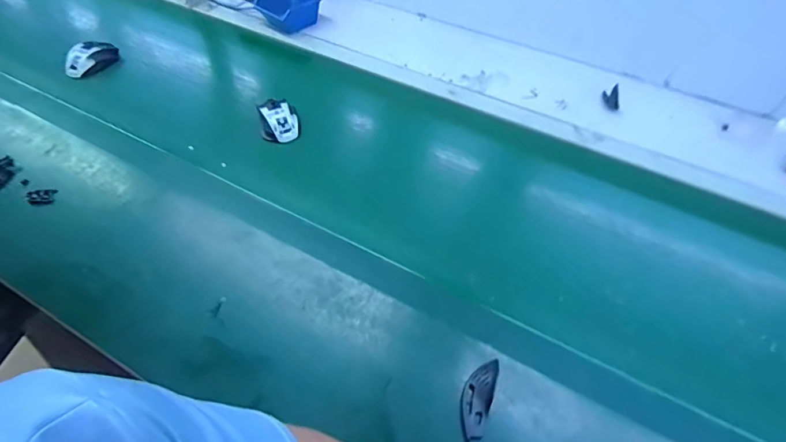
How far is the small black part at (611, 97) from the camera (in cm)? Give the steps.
Opposite edges: (615, 83), (616, 111)
True span ≈ 5.8 cm
Span in pixels = √((616 - 615)² + (111 - 83)²) = 28 px
Focal length ≈ 420 px
Distance from the camera = focal length · true span / span in pixels = 420 · 5.8 / 28 = 87.0 cm
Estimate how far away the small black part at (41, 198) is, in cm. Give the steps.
Opposite edges: (25, 194), (57, 193)
True span ≈ 5.4 cm
Span in pixels = √((57 - 25)² + (194 - 193)²) = 32 px
Distance from the camera = focal length · true span / span in pixels = 420 · 5.4 / 32 = 70.9 cm
